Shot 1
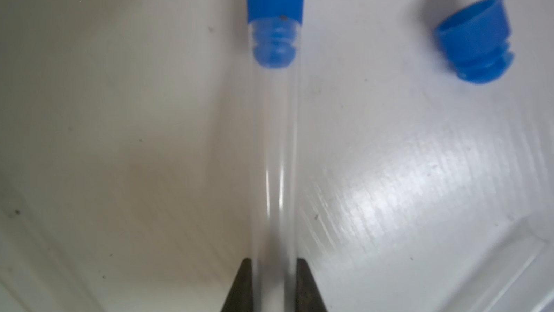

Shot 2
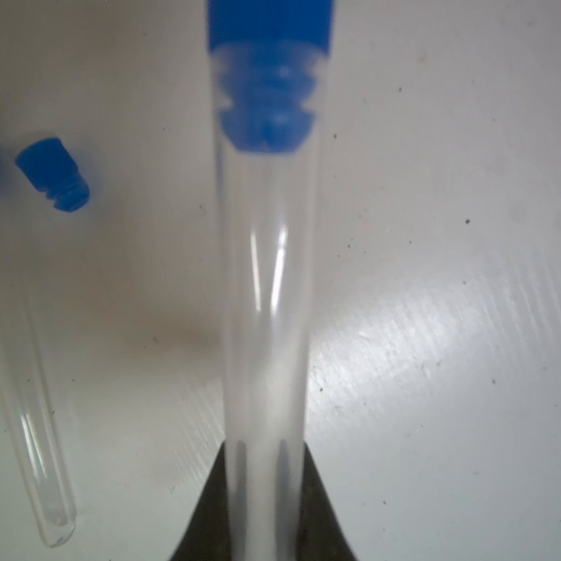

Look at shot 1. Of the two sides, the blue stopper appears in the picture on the right.
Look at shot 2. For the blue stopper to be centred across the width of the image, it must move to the right.
